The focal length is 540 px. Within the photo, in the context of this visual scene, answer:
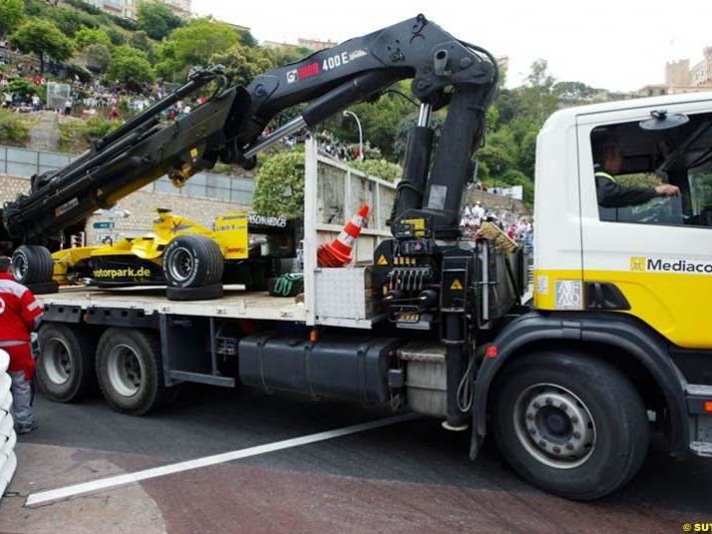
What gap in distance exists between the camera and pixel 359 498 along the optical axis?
12.8ft

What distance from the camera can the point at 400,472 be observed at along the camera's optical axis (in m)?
4.38

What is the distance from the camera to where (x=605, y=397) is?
11.8ft

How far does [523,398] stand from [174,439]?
3249 millimetres

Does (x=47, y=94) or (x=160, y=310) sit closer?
(x=160, y=310)

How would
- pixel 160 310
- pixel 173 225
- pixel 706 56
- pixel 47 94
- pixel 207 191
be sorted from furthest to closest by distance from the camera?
1. pixel 207 191
2. pixel 47 94
3. pixel 173 225
4. pixel 160 310
5. pixel 706 56

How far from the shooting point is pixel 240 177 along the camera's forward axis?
3271 cm

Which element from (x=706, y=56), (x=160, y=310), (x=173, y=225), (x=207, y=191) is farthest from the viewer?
(x=207, y=191)

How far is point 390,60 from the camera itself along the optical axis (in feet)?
17.0

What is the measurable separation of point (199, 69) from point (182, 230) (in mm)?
1872

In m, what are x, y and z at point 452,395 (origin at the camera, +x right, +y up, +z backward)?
(0.72, -0.97, -4.09)

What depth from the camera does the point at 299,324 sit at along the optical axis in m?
5.00

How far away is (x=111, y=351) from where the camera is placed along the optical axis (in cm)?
583

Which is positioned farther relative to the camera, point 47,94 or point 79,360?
point 47,94

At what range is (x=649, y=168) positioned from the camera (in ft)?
13.0

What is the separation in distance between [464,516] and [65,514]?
2.72m

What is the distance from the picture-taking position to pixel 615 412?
3.56 meters

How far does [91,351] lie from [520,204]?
49.6 m

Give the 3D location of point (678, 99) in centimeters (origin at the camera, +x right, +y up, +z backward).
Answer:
(211, 110, -360)

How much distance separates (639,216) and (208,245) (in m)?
4.03

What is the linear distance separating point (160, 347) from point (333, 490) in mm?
2576

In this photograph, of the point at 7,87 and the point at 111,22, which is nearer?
the point at 111,22

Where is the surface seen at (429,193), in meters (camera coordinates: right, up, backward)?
(0.65, 0.66, -4.86)
